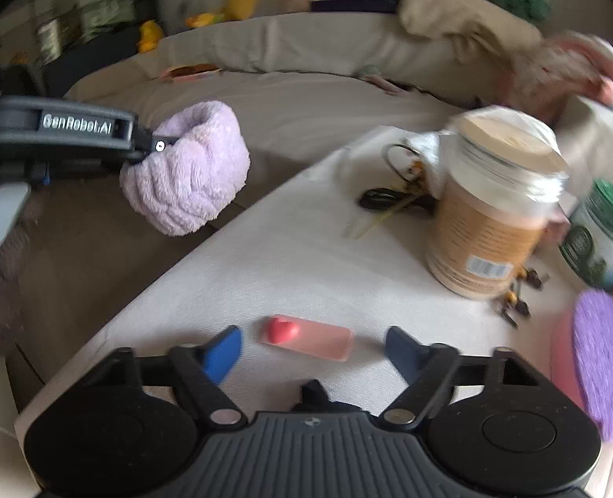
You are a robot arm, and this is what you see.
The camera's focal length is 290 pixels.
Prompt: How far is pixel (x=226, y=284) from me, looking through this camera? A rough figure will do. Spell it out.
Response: eight inches

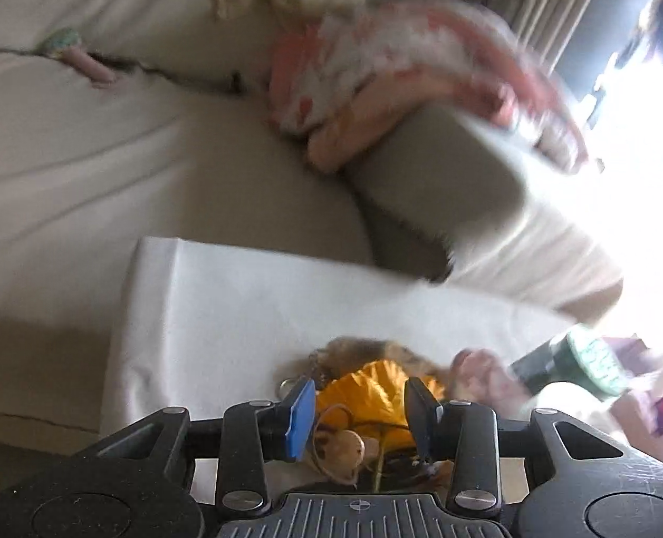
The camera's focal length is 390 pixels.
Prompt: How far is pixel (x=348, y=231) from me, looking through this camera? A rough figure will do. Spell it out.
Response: twenty inches

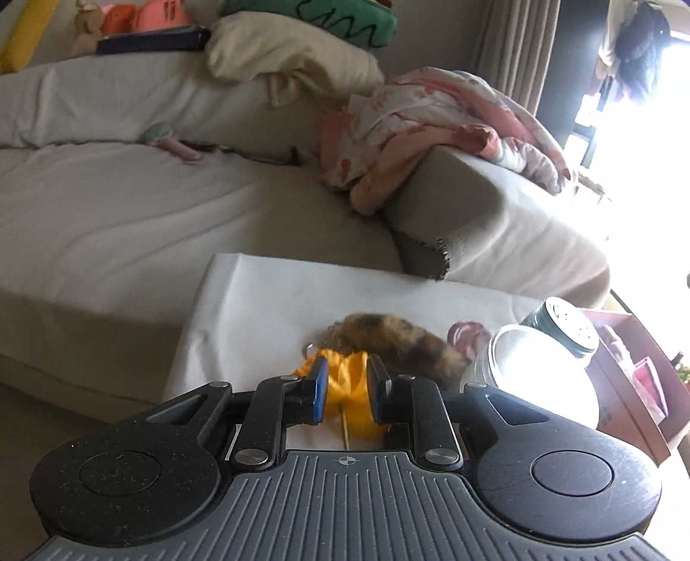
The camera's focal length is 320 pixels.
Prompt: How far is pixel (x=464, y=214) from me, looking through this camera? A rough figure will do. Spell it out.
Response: fourteen inches

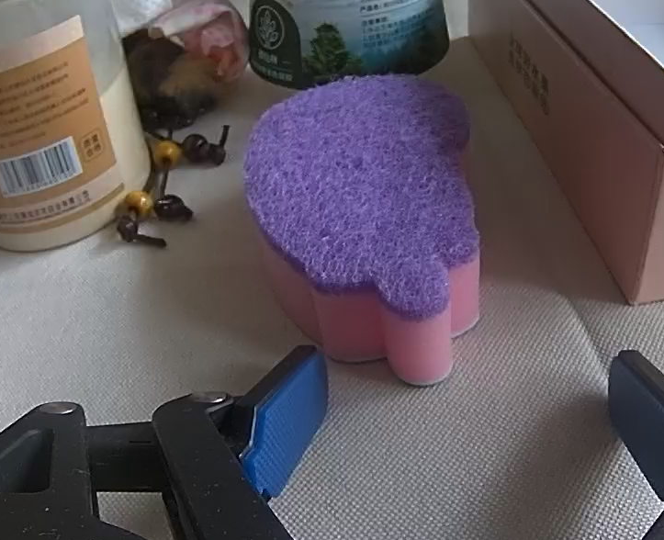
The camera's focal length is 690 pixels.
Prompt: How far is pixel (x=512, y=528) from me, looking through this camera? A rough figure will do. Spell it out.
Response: five inches

